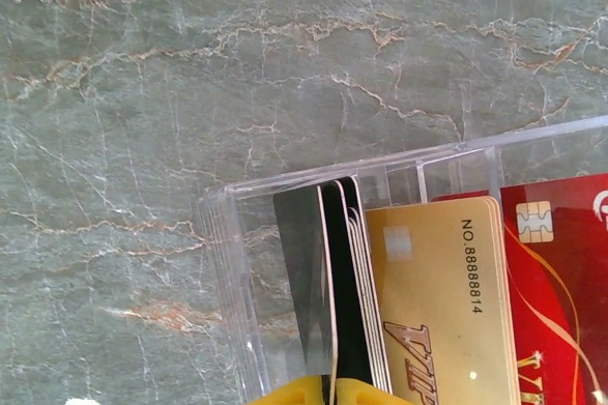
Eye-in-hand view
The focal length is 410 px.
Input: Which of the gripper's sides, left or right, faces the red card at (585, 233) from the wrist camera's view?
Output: right
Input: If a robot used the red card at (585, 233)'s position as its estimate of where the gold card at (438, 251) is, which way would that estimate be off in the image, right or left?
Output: right
